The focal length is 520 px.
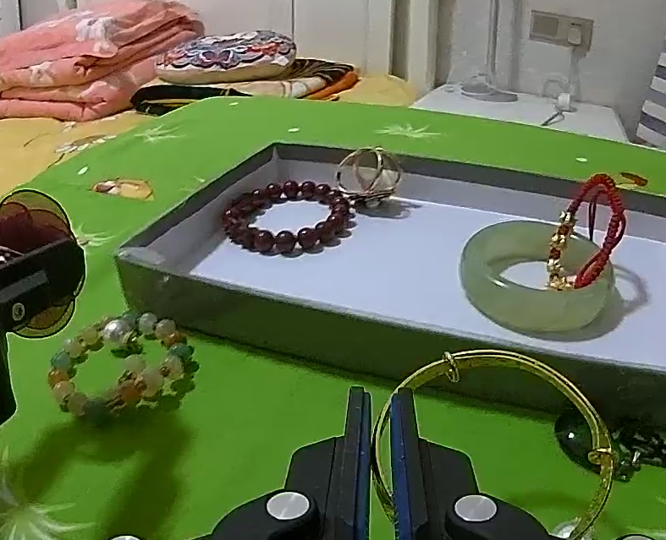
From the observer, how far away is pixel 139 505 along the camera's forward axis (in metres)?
0.16

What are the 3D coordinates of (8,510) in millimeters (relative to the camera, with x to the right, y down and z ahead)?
(-122, 87, 151)

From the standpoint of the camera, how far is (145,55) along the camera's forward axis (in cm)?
140.1

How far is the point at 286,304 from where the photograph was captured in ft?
0.67

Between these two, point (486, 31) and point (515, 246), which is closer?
point (515, 246)

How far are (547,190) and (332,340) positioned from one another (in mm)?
188

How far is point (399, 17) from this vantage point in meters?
1.39

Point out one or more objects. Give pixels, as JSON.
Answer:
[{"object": "gold bangle", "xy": [501, 395]}, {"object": "shallow grey tray", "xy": [458, 350]}, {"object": "black cord", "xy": [636, 445]}, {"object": "pastel bead bracelet", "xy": [123, 366]}]

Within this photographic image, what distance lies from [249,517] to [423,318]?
173mm

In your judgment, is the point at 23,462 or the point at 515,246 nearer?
the point at 23,462

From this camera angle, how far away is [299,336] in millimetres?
210

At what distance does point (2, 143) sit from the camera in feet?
3.88

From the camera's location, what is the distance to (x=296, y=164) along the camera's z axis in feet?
1.20

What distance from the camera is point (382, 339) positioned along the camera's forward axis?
0.19 metres

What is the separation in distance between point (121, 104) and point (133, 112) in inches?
1.85

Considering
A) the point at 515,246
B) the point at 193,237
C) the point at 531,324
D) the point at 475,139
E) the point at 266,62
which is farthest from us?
the point at 266,62

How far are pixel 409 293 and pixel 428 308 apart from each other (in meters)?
0.01

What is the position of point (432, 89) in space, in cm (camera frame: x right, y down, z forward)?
(28.3, -53.1, 144.8)
